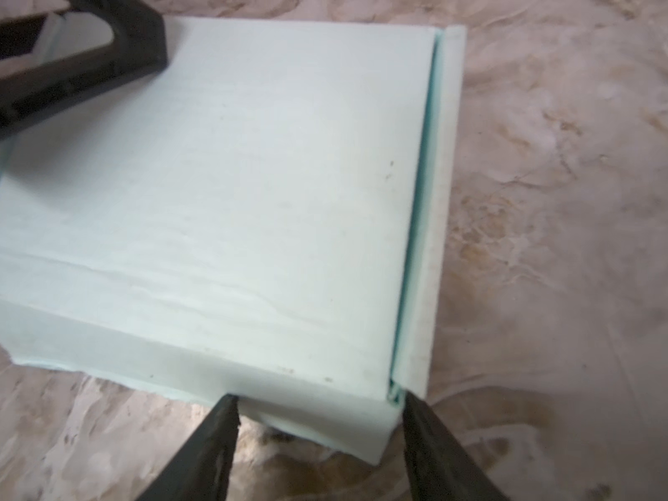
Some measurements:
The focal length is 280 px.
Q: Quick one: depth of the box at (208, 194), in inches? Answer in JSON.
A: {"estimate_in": 3.4}
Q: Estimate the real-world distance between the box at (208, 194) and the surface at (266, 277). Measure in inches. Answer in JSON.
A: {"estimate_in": 1.2}
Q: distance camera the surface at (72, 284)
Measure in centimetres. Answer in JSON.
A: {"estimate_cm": 7.9}
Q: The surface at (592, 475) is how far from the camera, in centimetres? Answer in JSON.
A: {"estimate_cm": 9.6}
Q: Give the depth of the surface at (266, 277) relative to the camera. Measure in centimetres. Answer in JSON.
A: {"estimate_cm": 7.8}
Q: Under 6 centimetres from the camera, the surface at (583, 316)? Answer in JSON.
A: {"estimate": false}
